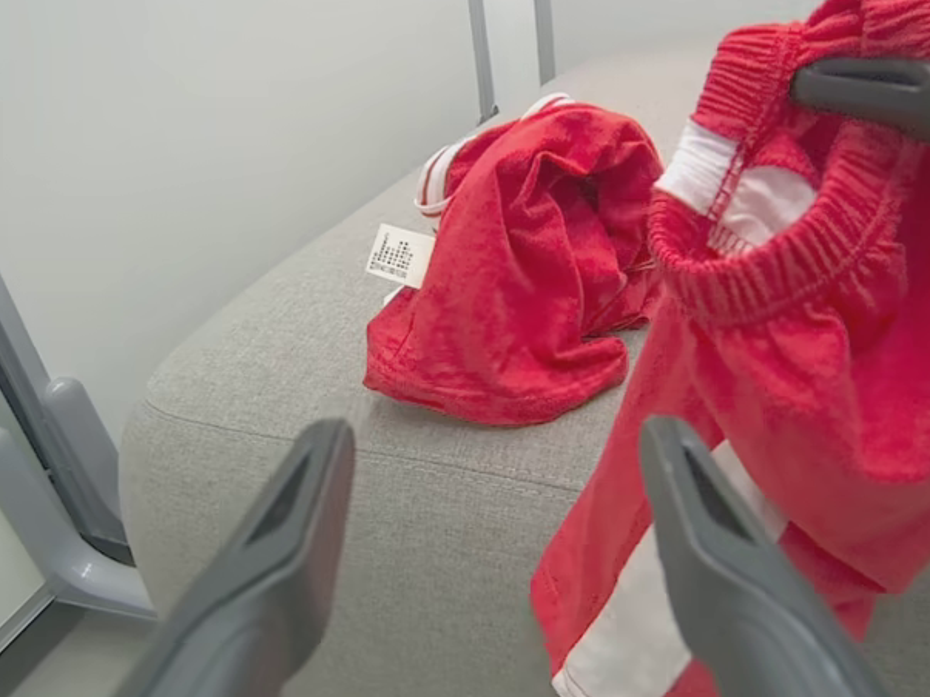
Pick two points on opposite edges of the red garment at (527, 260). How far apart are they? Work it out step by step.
Real size ≈ 15.2 cm
Edges: (474, 420), (579, 104)
Size in pixels = √((579 - 474)² + (420 - 104)²) = 333 px
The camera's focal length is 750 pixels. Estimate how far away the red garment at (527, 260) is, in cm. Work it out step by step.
Depth = focal length · real size / size in pixels = 750 · 15.2 / 333 = 34.2 cm
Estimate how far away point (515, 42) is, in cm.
143.1
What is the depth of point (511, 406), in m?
0.355
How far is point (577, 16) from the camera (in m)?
1.354
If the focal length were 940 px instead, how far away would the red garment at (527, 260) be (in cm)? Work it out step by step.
Depth = focal length · real size / size in pixels = 940 · 15.2 / 333 = 42.9 cm
